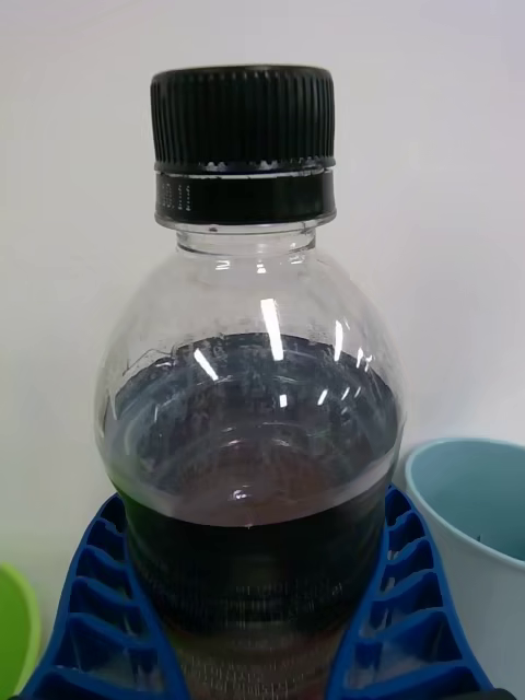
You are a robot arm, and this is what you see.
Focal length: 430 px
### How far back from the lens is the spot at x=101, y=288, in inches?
10.2 in, roughly.

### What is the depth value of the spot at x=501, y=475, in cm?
Somewhere near 40.2 cm.

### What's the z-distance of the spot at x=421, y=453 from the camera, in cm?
38.3 cm, roughly.

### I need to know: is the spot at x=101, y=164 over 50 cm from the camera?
No.

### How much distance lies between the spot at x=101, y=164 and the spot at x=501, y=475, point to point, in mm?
Roughly 419 mm in a straight line.

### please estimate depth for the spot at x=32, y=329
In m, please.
0.252 m from the camera.

